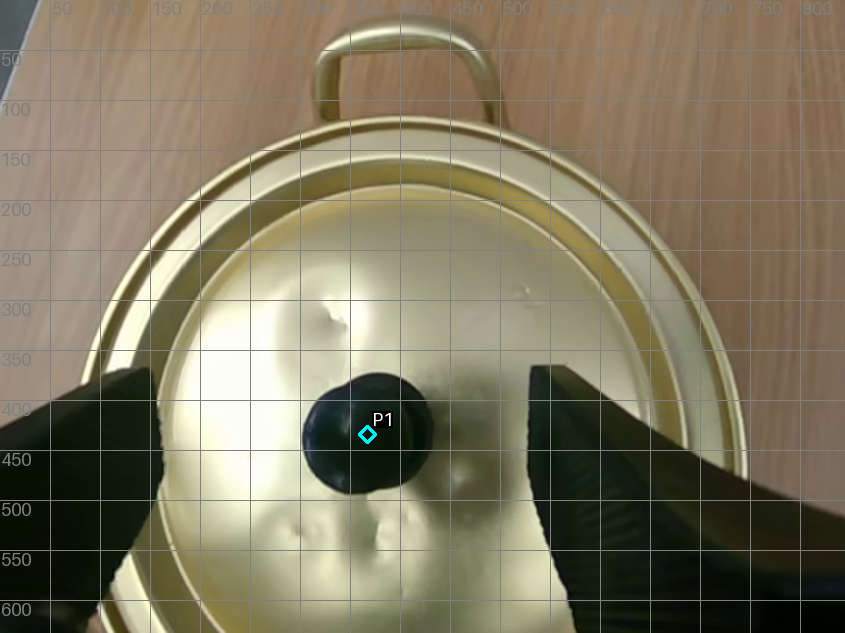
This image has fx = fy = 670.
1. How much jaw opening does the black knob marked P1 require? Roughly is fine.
31 millimeters
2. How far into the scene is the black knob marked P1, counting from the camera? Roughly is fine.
143 millimeters
